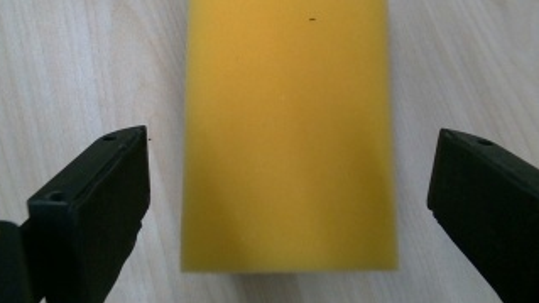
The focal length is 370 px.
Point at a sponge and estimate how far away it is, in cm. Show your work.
Position in the image: (289, 102)
Opposite edges: (186, 109), (391, 109)
Apparent size = 391 - 186 = 205 px
Real size ≈ 6.8 cm
Distance = focal length * real size / apparent size = 370 * 6.8 / 205 = 12.3 cm
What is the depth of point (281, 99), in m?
0.12
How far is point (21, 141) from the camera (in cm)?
15.2
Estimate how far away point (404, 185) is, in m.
0.15
